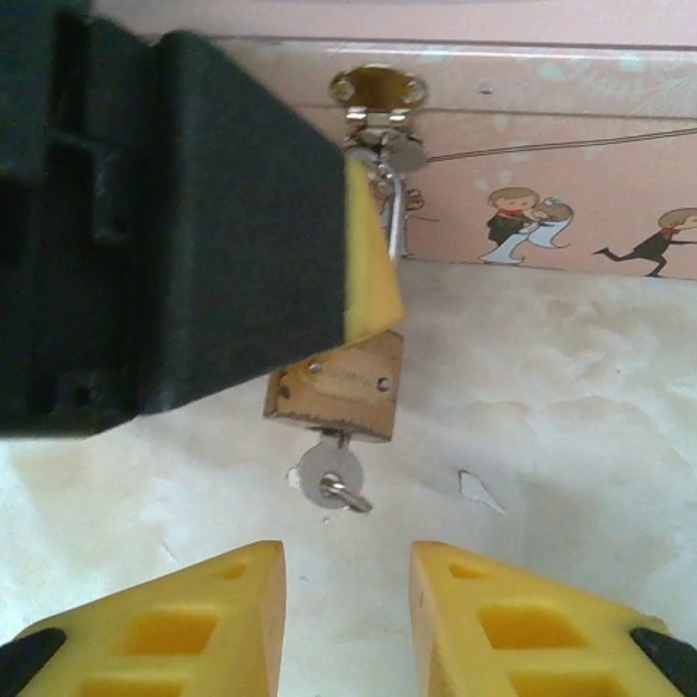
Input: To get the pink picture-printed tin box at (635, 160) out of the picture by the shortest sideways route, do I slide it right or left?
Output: right
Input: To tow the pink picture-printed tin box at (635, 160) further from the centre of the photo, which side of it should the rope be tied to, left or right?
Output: right
